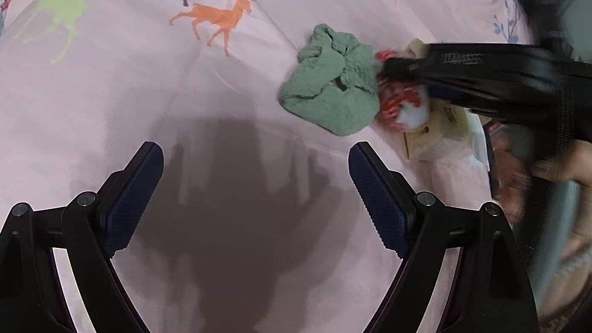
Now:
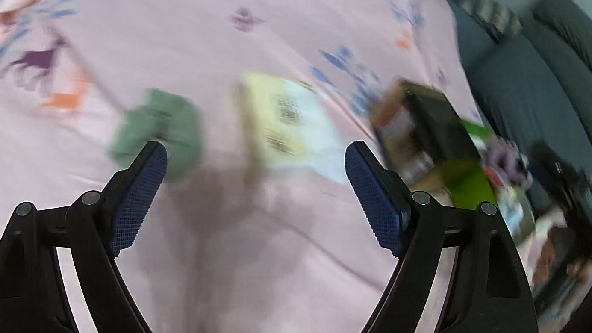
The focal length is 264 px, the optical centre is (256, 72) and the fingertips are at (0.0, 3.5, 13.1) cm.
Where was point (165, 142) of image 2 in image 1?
[342, 87]
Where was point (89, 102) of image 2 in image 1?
[251, 23]
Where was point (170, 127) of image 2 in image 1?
[347, 70]
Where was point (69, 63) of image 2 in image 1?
out of view
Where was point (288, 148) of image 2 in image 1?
[454, 118]
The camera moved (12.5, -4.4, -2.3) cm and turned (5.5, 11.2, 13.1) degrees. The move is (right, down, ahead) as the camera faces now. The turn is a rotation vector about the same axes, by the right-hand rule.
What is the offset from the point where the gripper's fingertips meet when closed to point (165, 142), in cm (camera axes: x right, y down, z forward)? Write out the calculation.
Same point in image 1: (342, 87)
Lens distortion: too large to triangulate
Depth by eye ≈ 23.1 cm
Right of the camera ≈ -8.5 cm
Down from the camera ≈ 6.6 cm
From the fingertips = (right, down, depth) − fingertips = (-8.5, 6.6, 23.1) − (0.0, 3.5, 13.1) = (-8.5, 3.1, 10.0) cm
Is that point where the fingertips would close? no
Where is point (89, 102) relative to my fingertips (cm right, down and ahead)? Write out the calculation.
Same point in image 1: (251, 23)
Lens distortion: too large to triangulate
Depth by eye ≈ 23.9 cm
Right of the camera ≈ -17.8 cm
Down from the camera ≈ 3.2 cm
From the fingertips = (right, down, depth) − fingertips = (-17.8, 3.2, 23.9) − (0.0, 3.5, 13.1) = (-17.8, -0.3, 10.8) cm
Is that point where the fingertips would close? no
